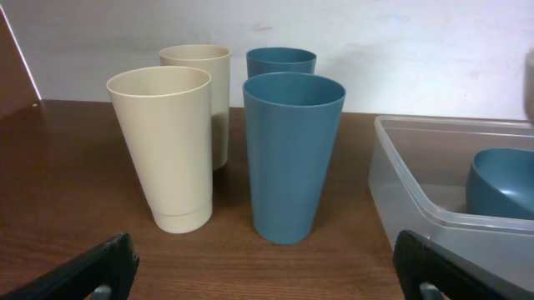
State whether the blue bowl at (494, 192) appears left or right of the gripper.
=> From what I can see, right.
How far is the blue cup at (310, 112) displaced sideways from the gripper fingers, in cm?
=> It's 3.2 centimeters right.
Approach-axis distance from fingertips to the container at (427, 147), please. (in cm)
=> 25.9 centimeters or so.
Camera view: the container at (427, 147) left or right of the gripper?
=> Right, that's it.
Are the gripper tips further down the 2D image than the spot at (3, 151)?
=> Yes.
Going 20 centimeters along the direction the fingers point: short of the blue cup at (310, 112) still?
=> No
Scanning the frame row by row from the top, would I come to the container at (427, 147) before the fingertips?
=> Yes.
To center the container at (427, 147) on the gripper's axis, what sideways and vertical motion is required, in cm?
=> Shift 21.6 centimeters right and 8.4 centimeters down.
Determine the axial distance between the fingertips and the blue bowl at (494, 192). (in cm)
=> The blue bowl at (494, 192) is 16.5 centimeters ahead.
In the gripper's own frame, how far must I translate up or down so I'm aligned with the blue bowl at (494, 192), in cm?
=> Move the gripper 9.3 centimeters down.
